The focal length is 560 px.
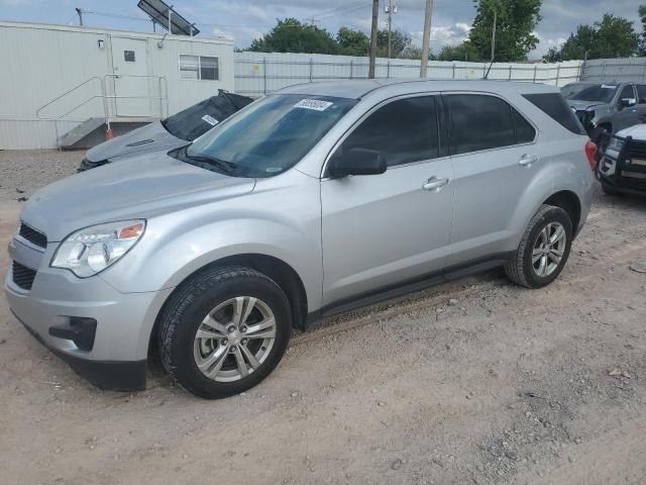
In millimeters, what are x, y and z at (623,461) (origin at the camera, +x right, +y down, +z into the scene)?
(1501, 1092, 2816)

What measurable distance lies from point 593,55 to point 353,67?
50.5 m

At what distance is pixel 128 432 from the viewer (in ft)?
9.82

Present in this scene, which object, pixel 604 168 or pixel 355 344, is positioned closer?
pixel 355 344

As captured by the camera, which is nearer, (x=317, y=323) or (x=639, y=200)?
(x=317, y=323)

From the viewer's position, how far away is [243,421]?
3100 millimetres

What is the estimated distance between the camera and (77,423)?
3.05 meters

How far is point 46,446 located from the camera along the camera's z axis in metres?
2.87

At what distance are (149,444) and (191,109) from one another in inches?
269

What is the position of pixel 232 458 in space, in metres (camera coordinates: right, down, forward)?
(-0.45, 1.08, 2.81)

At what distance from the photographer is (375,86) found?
3.97m

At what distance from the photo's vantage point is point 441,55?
65125 mm

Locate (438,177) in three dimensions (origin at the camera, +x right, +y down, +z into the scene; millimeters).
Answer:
(811, -457, 3951)

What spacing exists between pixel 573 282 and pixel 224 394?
356 centimetres

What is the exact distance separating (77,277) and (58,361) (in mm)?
1108

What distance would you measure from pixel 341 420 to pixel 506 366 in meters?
1.27

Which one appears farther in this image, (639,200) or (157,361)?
(639,200)

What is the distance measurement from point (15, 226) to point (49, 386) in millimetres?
4030

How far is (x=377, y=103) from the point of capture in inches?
149

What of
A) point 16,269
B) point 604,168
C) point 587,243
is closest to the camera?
point 16,269

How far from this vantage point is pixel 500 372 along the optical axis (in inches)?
143

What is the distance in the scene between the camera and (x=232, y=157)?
12.6 ft

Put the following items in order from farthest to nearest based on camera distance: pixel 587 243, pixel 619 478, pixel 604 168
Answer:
1. pixel 604 168
2. pixel 587 243
3. pixel 619 478
